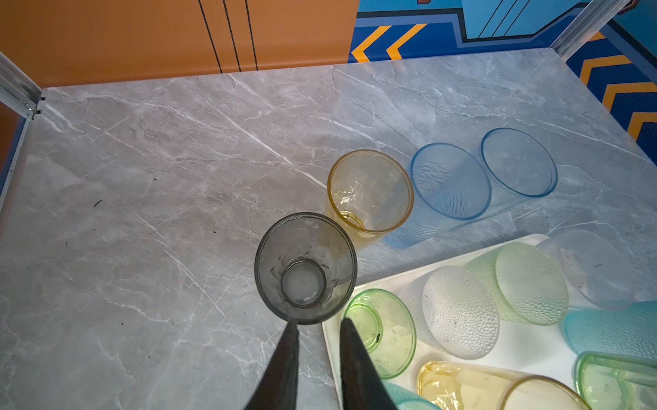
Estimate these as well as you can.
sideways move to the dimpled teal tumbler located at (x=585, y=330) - Right 33.3 cm.
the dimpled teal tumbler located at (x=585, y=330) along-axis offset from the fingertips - 12.4 cm.
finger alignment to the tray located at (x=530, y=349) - Right 27.9 cm and down 21.2 cm.
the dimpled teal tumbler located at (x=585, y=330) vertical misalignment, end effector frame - Down 17.7 cm.
